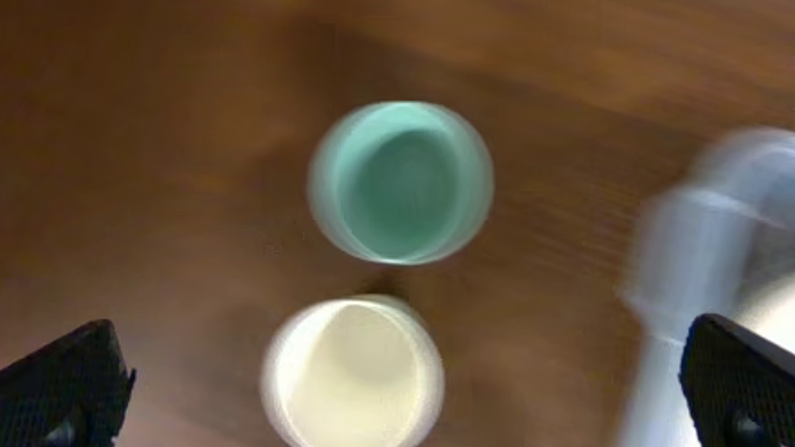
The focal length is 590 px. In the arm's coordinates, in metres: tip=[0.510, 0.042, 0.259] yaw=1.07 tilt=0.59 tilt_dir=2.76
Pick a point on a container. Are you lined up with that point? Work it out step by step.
Container: at (788, 204)
Going straight down, the gripper lands at: (444, 252)
Error right in the picture ≈ 0.203 m
Error up in the picture ≈ 0.030 m
Picture right, in the arm's axes = (cos(yaw), sin(yaw)) = (cos(1.07), sin(1.07)) = (0.480, 0.877)
Picture up, in the arm's axes = (-sin(yaw), cos(yaw)) = (-0.877, 0.480)
Move = error right × picture right + error up × picture up = 0.203 × (0.480, 0.877) + 0.030 × (-0.877, 0.480) = (0.071, 0.192) m
Goal = tip + move = (0.510, 0.042) + (0.071, 0.192) = (0.581, 0.234) m
Length of the move = √(0.071² + 0.192²) = 0.205 m
Lined up (within 0.02 m)? 0.205 ≥ 0.02, so no
